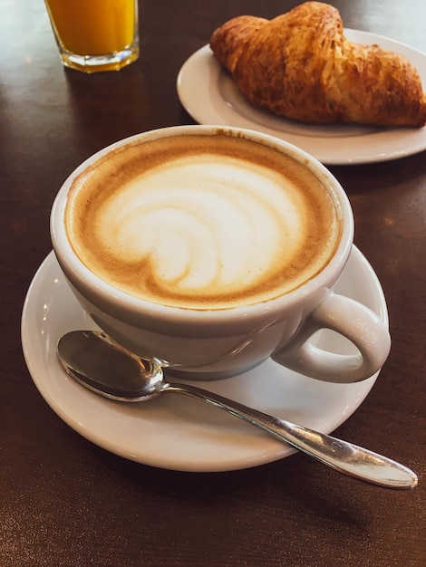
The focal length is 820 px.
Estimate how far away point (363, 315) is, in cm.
27.6
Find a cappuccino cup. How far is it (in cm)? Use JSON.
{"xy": [214, 254], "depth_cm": 29.4}
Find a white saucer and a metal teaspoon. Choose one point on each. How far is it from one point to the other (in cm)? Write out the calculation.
White saucer: pixel (182, 414), depth ~ 28.9 cm
Metal teaspoon: pixel (150, 382), depth ~ 29.6 cm
Difference in the image plane ~ 1.6 cm
Depth difference = 29.6 - 28.9 = 0.7 cm
Total distance = sqrt(difference in the image plane**2 + depth difference**2) = sqrt(1.6**2 + 0.7**2) = 1.7 cm
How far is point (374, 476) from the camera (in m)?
0.266
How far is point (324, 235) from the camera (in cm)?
30.2
